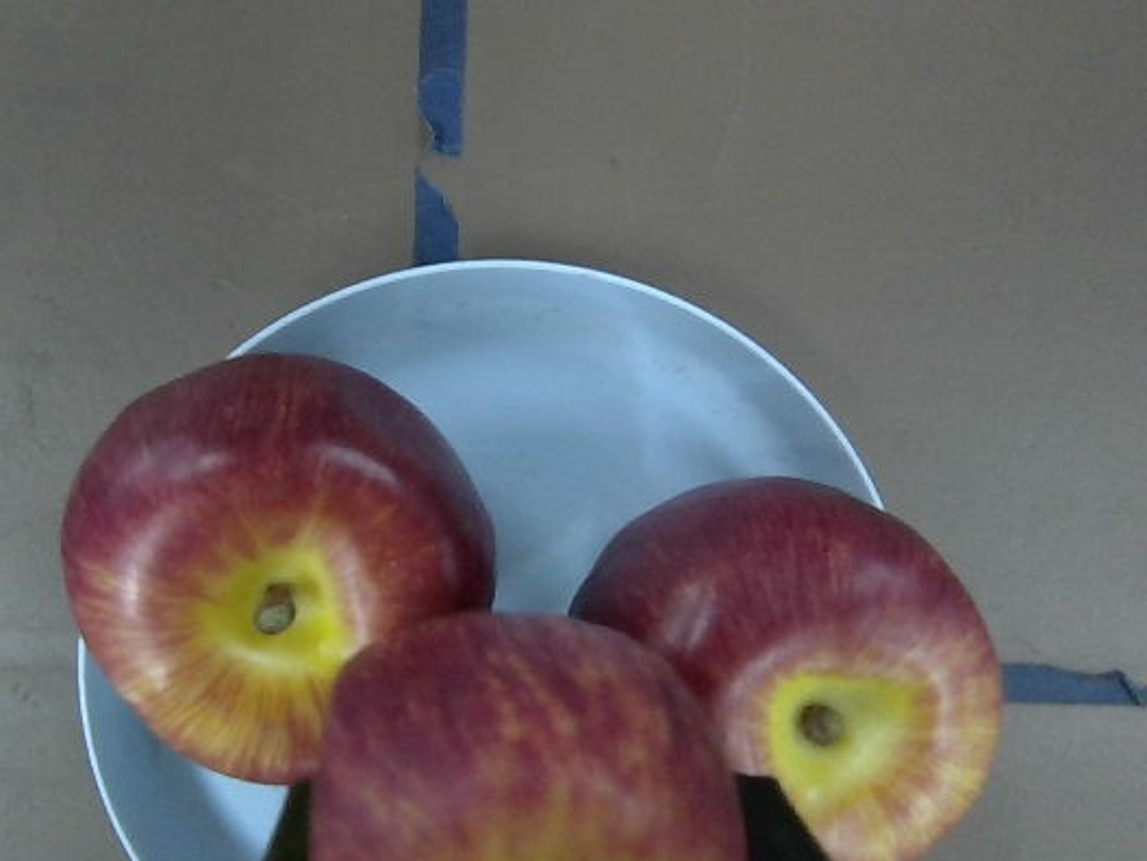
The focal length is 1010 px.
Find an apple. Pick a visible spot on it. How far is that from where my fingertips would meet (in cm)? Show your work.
Where the fingertips would meet: at (530, 829), depth ≈ 16.0 cm
Apple: at (270, 514), depth ≈ 16.3 cm
Forward = object depth − fingertip depth = 16.3 − 16.0 = 0.3 cm
Right of the fingertips ≈ -4.2 cm
Down from the fingertips ≈ -5.0 cm
Total distance = √(forward² + right² + down²) = √(0.3² + (-4.2)² + (-5.0)²) = 6.5 cm
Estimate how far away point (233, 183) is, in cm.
22.6
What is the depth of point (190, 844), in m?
0.24
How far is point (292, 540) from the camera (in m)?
0.16
